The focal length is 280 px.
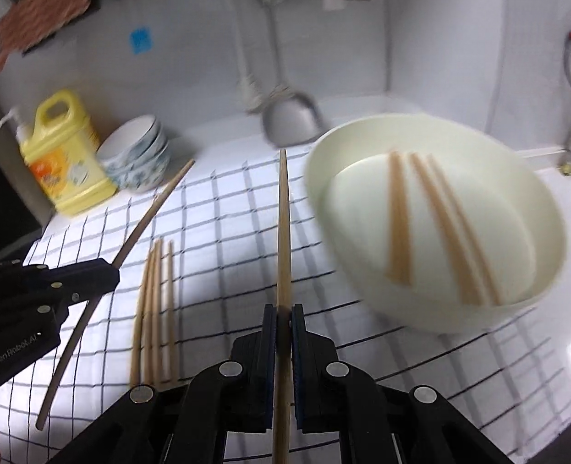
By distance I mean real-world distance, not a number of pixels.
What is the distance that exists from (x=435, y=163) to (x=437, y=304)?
0.256 metres

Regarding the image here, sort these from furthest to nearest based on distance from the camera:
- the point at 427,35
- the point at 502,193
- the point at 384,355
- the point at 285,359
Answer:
1. the point at 427,35
2. the point at 502,193
3. the point at 384,355
4. the point at 285,359

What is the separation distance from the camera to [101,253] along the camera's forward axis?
34.2cm

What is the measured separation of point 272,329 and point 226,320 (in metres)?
0.170

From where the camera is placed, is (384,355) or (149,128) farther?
(149,128)

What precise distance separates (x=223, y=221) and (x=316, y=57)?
342 millimetres

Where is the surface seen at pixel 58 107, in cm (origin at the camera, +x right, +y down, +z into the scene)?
(-37.2, -21.5, 31.9)

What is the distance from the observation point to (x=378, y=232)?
27.4cm

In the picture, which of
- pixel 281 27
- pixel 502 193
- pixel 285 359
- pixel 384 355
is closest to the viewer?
pixel 285 359

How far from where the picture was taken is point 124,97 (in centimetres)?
39.2

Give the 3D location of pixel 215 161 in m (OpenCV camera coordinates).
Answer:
(-0.119, -0.123, 0.463)

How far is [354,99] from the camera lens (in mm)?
500

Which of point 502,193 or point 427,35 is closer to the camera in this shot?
point 502,193

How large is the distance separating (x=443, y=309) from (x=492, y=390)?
0.114 metres

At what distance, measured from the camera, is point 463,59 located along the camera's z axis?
0.280 metres

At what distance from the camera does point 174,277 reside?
0.297 m

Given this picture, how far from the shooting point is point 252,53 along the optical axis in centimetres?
40.5

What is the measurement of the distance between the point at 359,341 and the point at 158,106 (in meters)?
0.473

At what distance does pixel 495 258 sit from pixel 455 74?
27.3 cm

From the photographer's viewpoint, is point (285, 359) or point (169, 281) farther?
point (169, 281)

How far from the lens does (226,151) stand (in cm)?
47.8

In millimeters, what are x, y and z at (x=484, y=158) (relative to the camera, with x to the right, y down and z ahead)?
(268, -103, 302)

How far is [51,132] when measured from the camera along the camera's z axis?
312mm
